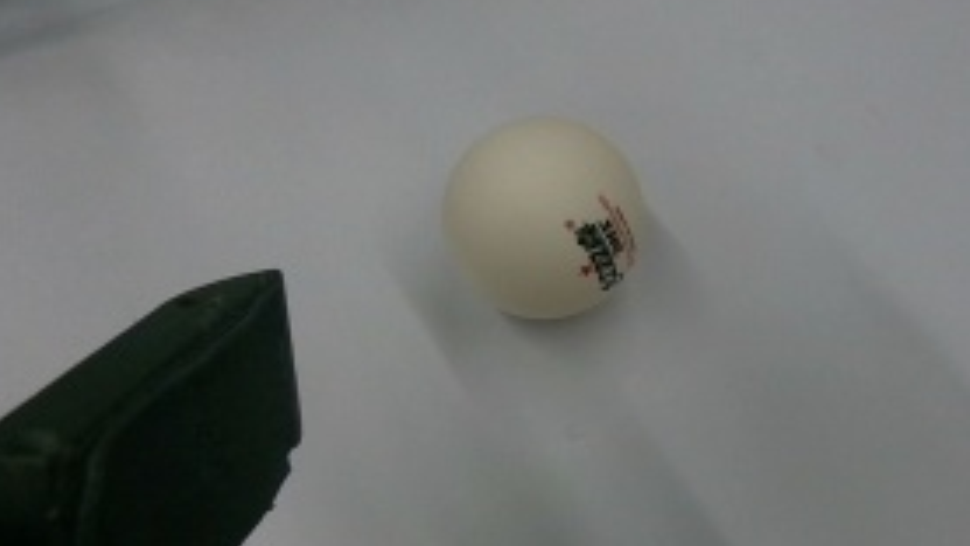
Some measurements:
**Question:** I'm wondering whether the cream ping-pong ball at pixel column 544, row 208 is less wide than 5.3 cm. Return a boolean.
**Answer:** True

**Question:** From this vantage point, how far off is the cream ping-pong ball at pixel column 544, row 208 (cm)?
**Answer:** It's roughly 13.4 cm from the lens.

